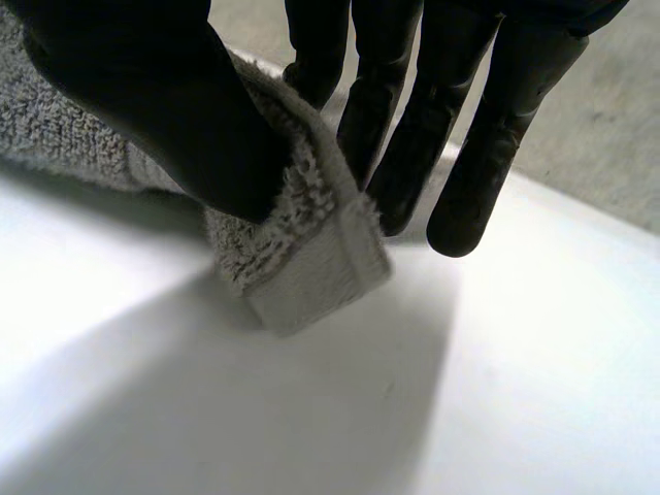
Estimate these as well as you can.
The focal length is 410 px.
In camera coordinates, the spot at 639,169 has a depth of 53.5 centimetres.
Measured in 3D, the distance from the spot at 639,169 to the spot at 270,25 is 58.2 centimetres.
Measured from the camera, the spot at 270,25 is 65.7 centimetres away.
